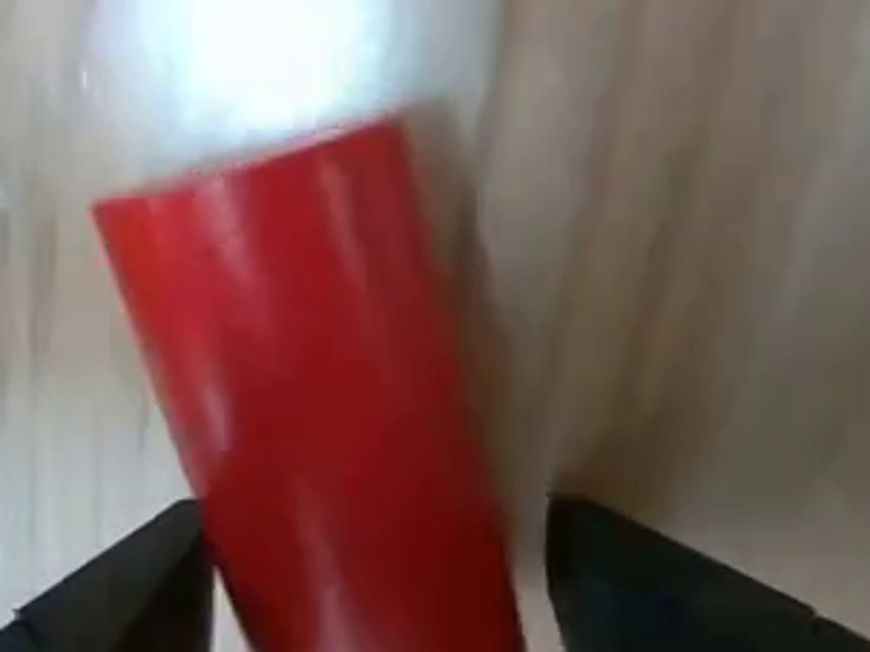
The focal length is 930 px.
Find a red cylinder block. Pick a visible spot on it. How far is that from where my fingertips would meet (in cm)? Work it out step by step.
Where the fingertips would meet: at (387, 541), depth ≈ 11.0 cm
Red cylinder block: at (317, 429), depth ≈ 8.4 cm
Forward = object depth - fingertip depth = 8.4 - 11.0 = -2.6 cm
Right of the fingertips ≈ -0.9 cm
Down from the fingertips ≈ -1.4 cm
Straight-line distance = sqrt(forward^2 + right^2 + down^2) = sqrt((-2.6)^2 + (-0.9)^2 + (-1.4)^2) = 3.1 cm
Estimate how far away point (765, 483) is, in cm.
10.1
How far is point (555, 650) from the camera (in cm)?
11.4
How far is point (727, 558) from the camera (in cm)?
10.6
